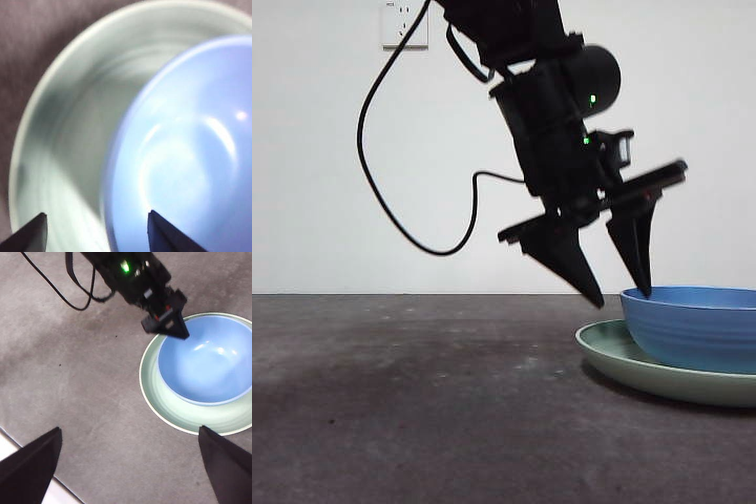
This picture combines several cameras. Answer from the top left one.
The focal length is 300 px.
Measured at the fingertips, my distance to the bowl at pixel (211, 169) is 9.4 centimeters.
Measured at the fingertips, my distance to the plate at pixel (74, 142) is 5.7 centimeters.
